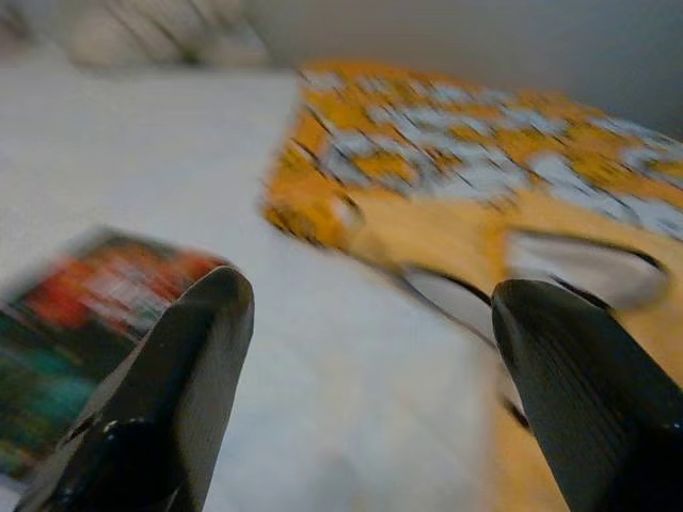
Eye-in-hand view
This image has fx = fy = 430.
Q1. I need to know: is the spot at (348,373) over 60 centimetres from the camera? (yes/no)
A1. no

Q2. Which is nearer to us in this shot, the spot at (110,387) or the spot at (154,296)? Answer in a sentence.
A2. Between the spot at (110,387) and the spot at (154,296), the one that comes first in depth is the spot at (110,387).

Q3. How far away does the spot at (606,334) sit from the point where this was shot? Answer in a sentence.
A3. The image puts the spot at (606,334) at a depth of 7.1 centimetres.

